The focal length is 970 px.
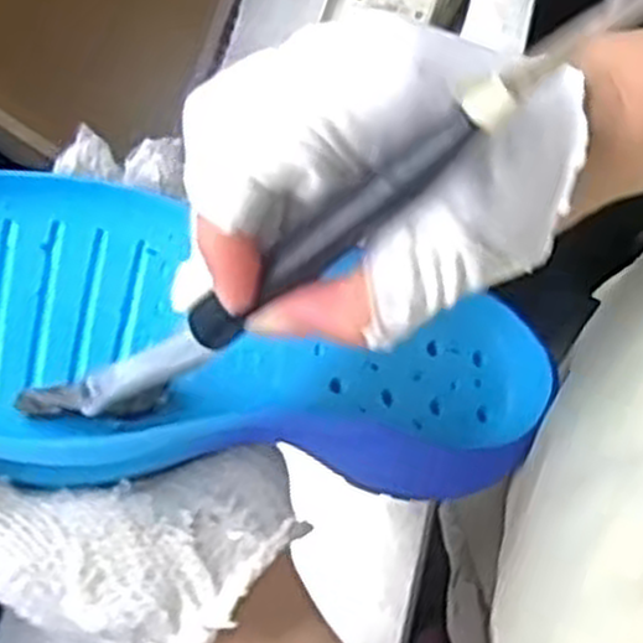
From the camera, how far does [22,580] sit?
28.5 centimetres

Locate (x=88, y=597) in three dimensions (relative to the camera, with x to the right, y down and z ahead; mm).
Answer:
(-59, 71, 288)

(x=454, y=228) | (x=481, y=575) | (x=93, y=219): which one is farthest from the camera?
(x=481, y=575)

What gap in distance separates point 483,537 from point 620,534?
0.203 m

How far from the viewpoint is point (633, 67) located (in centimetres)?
26.8

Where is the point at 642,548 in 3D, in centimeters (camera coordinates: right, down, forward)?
(7.7, 5.4, 23.6)

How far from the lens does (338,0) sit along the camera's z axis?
2.206ft

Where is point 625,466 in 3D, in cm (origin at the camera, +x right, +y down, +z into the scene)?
(8.2, 3.9, 26.1)

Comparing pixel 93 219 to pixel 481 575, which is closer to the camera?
pixel 93 219

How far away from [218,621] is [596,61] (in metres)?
0.191

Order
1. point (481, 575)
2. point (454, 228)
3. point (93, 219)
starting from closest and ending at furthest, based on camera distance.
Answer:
point (454, 228)
point (93, 219)
point (481, 575)

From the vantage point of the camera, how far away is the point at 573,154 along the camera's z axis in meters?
0.253

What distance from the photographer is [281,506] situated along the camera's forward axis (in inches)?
12.90

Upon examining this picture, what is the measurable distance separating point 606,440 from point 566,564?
38 mm

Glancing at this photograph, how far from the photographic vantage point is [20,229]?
1.052 feet

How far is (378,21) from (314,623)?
0.192m

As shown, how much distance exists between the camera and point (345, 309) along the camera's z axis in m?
0.259

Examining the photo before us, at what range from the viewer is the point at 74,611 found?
288mm

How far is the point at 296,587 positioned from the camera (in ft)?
1.105

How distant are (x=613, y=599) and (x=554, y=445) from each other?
0.079 metres

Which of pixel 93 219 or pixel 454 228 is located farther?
pixel 93 219

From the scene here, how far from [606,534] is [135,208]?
185 millimetres
